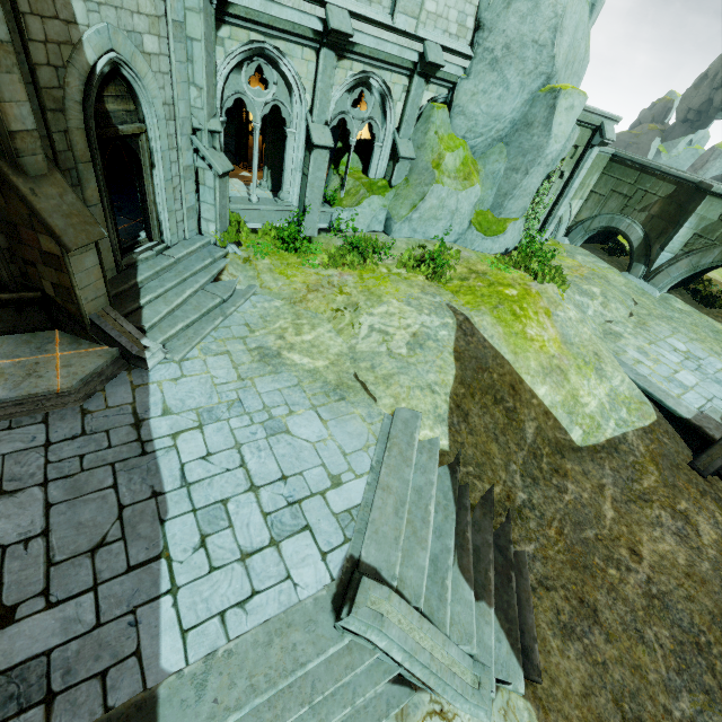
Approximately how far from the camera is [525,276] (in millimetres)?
13070

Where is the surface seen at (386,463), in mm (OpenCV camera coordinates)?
(483, 1943, 6871)

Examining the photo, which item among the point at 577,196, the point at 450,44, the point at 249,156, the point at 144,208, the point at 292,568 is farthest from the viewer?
the point at 577,196

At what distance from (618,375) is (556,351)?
228 centimetres

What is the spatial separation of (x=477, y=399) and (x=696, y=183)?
17.1 metres

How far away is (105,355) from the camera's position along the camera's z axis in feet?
22.7

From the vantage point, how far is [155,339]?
7656 millimetres

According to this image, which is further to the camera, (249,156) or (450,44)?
(249,156)

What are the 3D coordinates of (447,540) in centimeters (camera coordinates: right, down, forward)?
(151, 316, 633)

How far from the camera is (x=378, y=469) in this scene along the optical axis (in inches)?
266

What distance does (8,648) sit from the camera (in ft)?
13.0

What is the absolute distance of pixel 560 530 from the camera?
780 cm

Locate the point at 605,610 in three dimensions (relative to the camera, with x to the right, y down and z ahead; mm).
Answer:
(4643, 4751, 6863)

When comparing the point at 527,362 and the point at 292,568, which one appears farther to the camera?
the point at 527,362

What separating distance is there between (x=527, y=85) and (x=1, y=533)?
649 inches

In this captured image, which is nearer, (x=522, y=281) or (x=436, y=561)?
(x=436, y=561)

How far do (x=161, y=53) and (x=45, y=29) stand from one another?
101 inches

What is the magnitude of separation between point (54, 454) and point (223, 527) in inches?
115

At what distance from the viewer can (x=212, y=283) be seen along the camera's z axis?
9.75 metres

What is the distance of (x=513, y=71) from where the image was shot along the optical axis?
11.4m

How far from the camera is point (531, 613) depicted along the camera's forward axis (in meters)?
6.35

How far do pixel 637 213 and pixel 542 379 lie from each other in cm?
1494

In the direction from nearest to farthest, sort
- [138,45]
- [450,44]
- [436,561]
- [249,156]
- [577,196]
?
[436,561]
[138,45]
[450,44]
[249,156]
[577,196]
